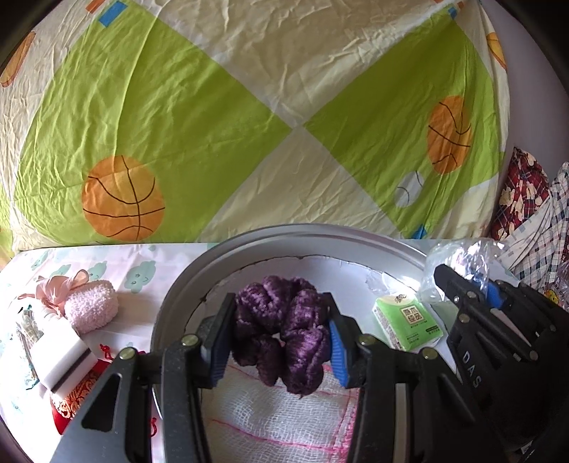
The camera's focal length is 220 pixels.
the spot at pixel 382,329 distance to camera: 7.3 inches
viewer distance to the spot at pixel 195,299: 7.5 inches
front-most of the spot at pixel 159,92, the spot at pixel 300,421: the spot at pixel 300,421
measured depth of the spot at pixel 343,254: 10.7 inches
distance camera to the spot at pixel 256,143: 9.8 inches
